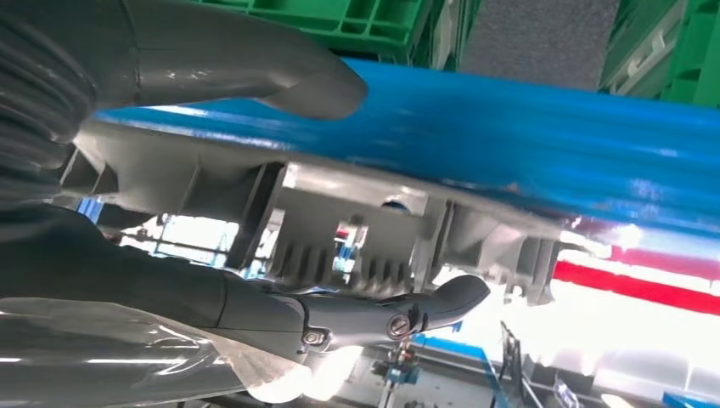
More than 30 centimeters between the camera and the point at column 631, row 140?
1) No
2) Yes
1) No
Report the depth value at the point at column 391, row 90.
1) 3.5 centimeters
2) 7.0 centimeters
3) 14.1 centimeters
3) 14.1 centimeters
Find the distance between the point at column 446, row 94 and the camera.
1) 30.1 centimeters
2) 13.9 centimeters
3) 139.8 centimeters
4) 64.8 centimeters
2) 13.9 centimeters
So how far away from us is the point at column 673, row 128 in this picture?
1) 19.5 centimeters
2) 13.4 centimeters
2) 13.4 centimeters
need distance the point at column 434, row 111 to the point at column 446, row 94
0.8 centimeters
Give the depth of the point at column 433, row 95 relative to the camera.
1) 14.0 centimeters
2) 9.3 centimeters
1) 14.0 centimeters
